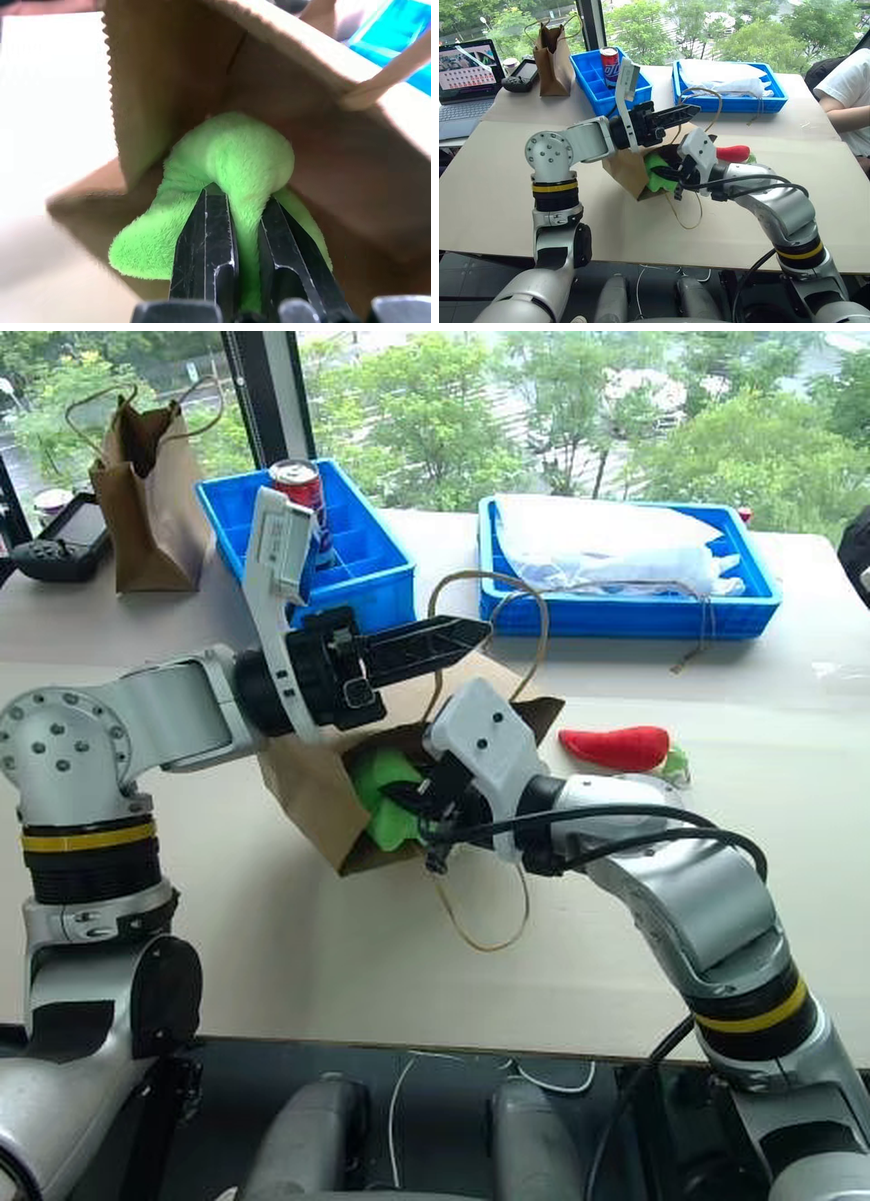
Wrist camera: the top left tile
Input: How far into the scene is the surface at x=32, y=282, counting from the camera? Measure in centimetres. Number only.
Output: 17.9
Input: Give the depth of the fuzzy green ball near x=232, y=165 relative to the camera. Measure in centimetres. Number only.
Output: 7.8
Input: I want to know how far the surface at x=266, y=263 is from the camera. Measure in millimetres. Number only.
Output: 65
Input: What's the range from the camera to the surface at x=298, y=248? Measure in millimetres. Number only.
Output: 64
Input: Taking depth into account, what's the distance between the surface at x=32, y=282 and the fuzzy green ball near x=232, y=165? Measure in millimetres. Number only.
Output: 183
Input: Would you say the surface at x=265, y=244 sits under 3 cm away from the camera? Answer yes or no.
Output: No.
